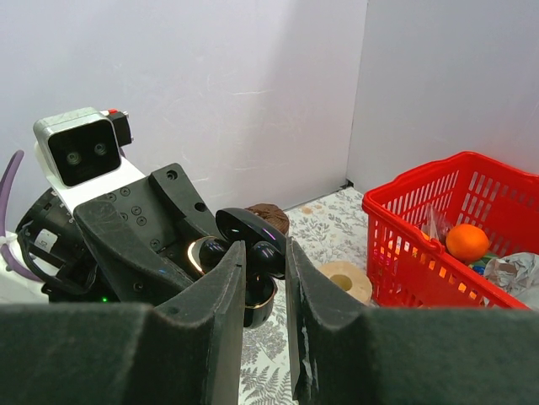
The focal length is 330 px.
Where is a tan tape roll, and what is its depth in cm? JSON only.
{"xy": [343, 273], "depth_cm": 59.4}
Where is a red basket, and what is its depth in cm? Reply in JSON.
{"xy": [477, 190], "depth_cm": 68.6}
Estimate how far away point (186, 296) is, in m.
0.085
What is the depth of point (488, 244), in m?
0.651
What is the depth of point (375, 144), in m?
0.915
